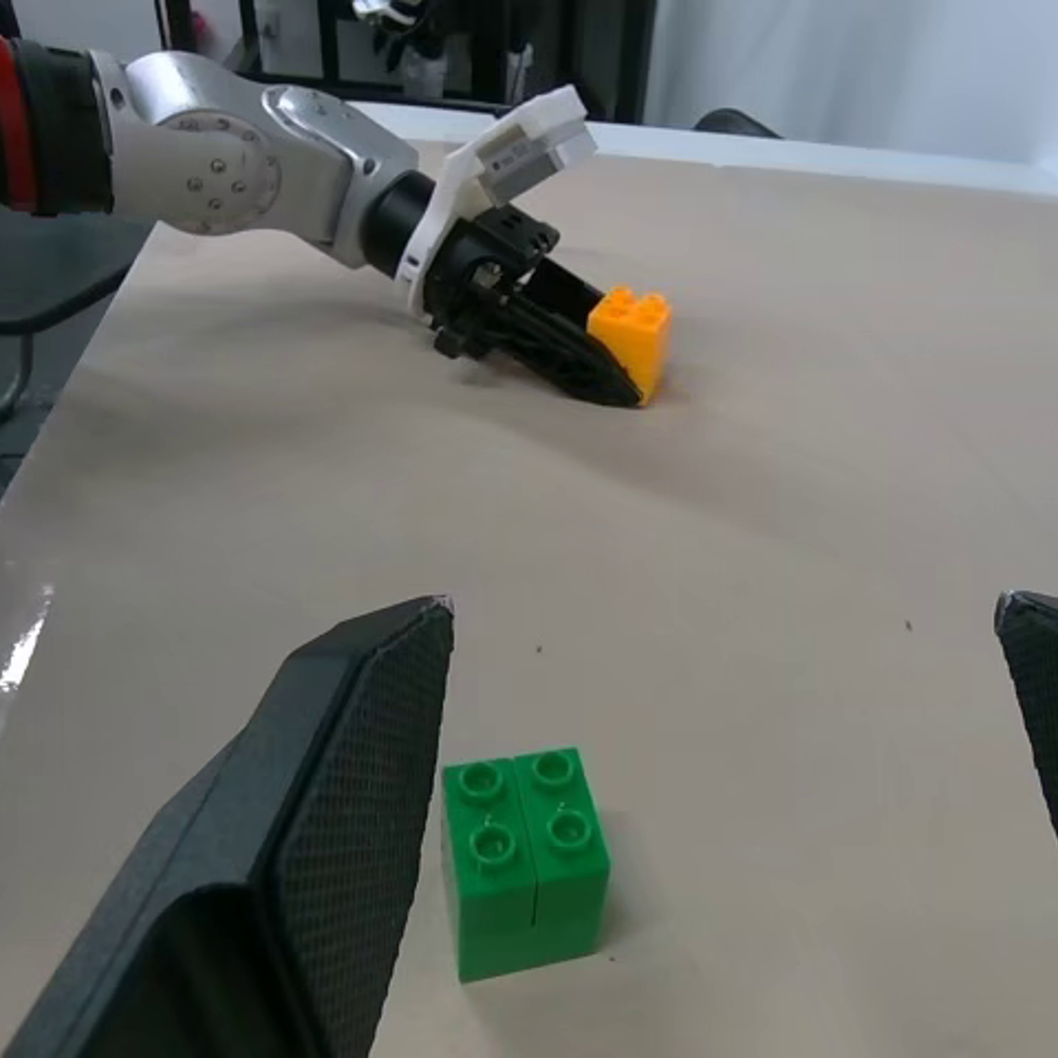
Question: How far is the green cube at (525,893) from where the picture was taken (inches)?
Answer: 6.6

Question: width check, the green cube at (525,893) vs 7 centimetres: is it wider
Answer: No

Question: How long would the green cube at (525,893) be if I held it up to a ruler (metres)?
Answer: 0.043

